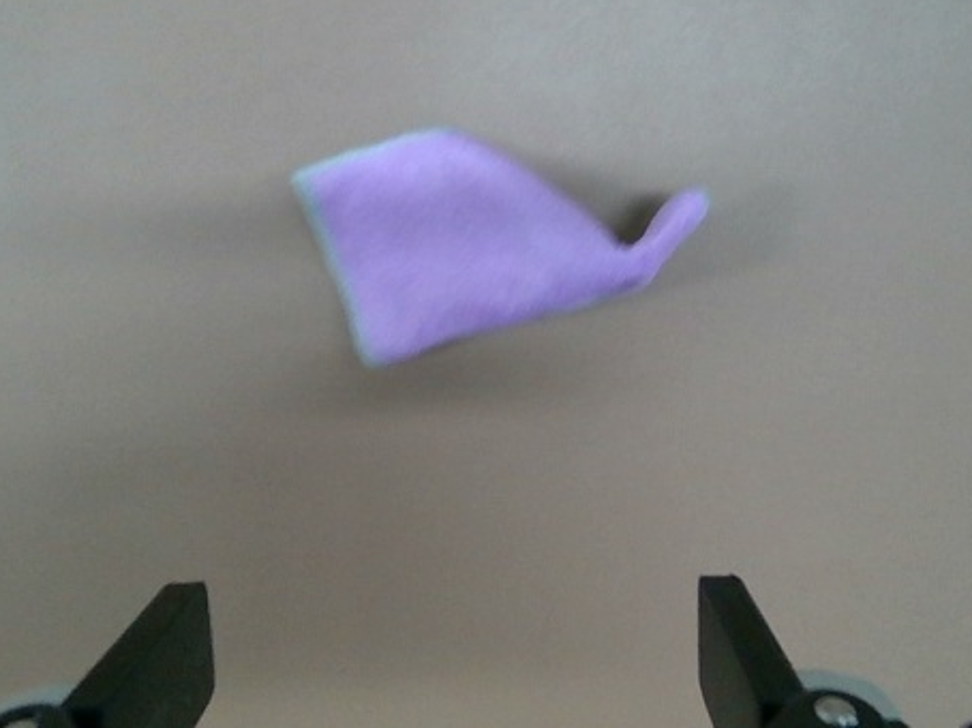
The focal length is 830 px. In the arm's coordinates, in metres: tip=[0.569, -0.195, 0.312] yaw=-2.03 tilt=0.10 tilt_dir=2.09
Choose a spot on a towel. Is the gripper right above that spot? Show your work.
Towel: pixel (465, 240)
Where the gripper would land: (517, 291)
Gap right in the picture ~ -0.029 m
Gap up in the picture ~ 0.026 m
Picture right, in the arm's axes = (cos(yaw), sin(yaw)) = (cos(-2.03), sin(-2.03)) = (-0.443, -0.896)
Picture up, in the arm's axes = (-sin(yaw), cos(yaw)) = (0.896, -0.443)
Move = gap right * picture right + gap up * picture up = -0.029 * (-0.443, -0.896) + 0.026 * (0.896, -0.443) = (0.036, 0.014) m
Target = tip + move = (0.569, -0.195) + (0.036, 0.014) = (0.605, -0.181) m
Distance to move = sqrt(0.036**2 + 0.014**2) = 0.039 m
Lined up (within 0.02 m)? 0.039 >= 0.02, so no
